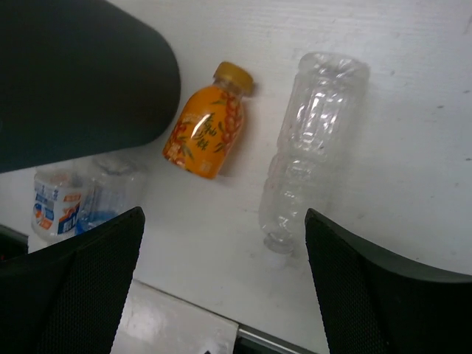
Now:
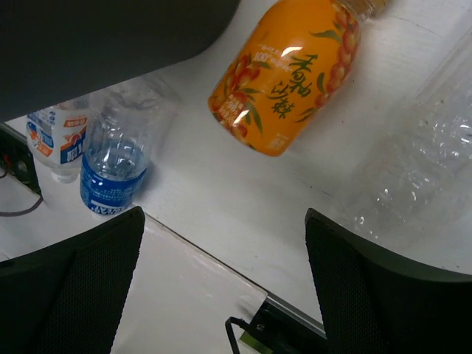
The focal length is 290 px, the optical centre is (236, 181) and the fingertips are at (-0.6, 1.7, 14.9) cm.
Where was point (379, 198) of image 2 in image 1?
[289, 200]
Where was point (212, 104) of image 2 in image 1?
[164, 152]
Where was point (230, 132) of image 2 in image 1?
[175, 164]
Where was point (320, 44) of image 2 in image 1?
[215, 107]
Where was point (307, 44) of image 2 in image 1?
[208, 108]
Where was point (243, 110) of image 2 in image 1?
[180, 149]
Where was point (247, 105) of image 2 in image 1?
[182, 145]
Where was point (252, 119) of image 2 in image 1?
[186, 152]
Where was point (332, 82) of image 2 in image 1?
[228, 127]
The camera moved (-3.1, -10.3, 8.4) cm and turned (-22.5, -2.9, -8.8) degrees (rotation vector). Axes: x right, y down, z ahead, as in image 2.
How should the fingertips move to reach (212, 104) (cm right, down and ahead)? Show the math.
In image 1: (164, 152)
Lens distortion: small
Without the rotation = (164, 152) rotated by (22.5, 2.9, 8.8) degrees = (186, 15)
Parallax in y = 15 - 104 = -89 px
Pixels from centre = 15 - 181 = -166 px
Depth = (focal length * move down - pixels from centre * move ahead) / parallax = (290 * (-10.3) - (-166) * 8.4) / (-89) = (-2987 - (-1394.4)) / (-89) = -1592.6 / (-89) = 17.9 cm
Right of the camera = (x - centre x) * depth / focal length = (212 - 236) * 17.9 / 290 = -1.5 cm
Down from the camera = (y - centre y) * depth / focal length = (104 - 181) * 17.9 / 290 = -4.8 cm
Offset = (right, down, depth) - fingertips = (-1.5, -4.8, 17.9) - (-0.6, 1.7, 14.9) = (-0.9, -6.5, 3.0) cm
If I closed now, would that point be between the fingertips? no
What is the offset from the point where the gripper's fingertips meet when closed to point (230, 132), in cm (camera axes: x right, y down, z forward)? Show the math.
In image 1: (175, 164)
Lens distortion: small
Without the rotation = (175, 164) rotated by (22.5, 2.9, 8.8) degrees = (197, 32)
Parallax in y = 32 - 132 = -100 px
Pixels from centre = 32 - 181 = -149 px
Depth = (focal length * move down - pixels from centre * move ahead) / parallax = (290 * (-10.3) - (-149) * 8.4) / (-100) = (-2987 - (-1251.6)) / (-100) = -1735.4 / (-100) = 17.4 cm
Right of the camera = (x - centre x) * depth / focal length = (230 - 236) * 17.4 / 290 = -0.4 cm
Down from the camera = (y - centre y) * depth / focal length = (132 - 181) * 17.4 / 290 = -2.9 cm
Offset = (right, down, depth) - fingertips = (-0.4, -2.9, 17.4) - (-0.6, 1.7, 14.9) = (0.2, -4.6, 2.5) cm
If I closed now, would that point be between the fingertips? no
